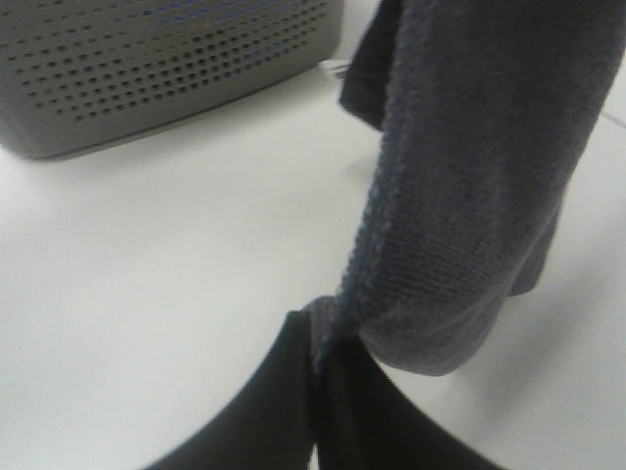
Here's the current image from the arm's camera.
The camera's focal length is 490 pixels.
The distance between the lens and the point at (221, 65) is 15.7 in.
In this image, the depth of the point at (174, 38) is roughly 14.2 in.
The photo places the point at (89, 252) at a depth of 14.0 in.
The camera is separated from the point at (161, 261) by 13.9 in.
